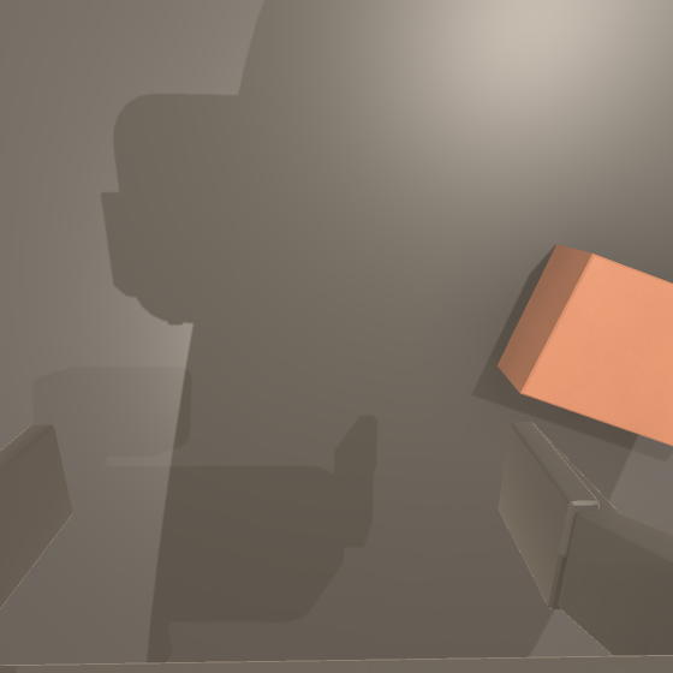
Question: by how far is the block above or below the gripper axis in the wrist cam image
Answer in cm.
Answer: 1.2 up

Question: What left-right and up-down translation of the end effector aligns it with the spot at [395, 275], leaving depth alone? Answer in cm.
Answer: 3.6 right, 2.8 up

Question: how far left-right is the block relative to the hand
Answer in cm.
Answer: 10.0 right

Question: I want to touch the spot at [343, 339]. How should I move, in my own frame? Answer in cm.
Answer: 1.6 right, 0.2 up, 8.5 forward

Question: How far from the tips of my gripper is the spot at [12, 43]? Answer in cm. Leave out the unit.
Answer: 17.4

